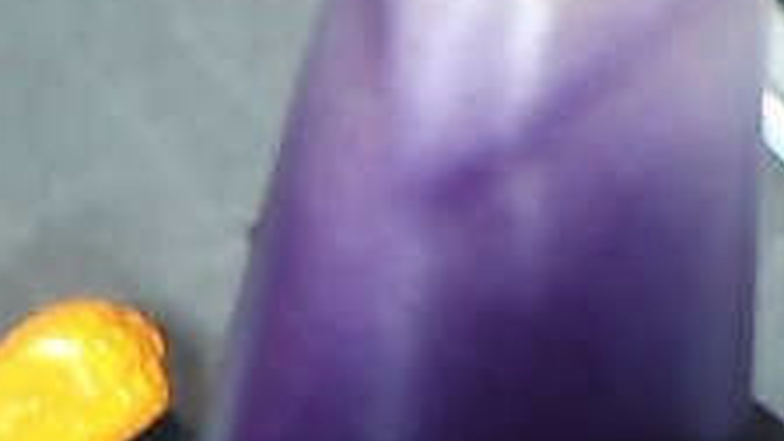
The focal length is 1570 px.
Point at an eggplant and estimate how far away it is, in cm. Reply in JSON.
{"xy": [509, 299], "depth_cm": 8.9}
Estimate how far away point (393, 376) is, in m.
0.089
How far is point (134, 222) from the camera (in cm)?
46.3
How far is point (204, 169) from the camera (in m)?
0.473
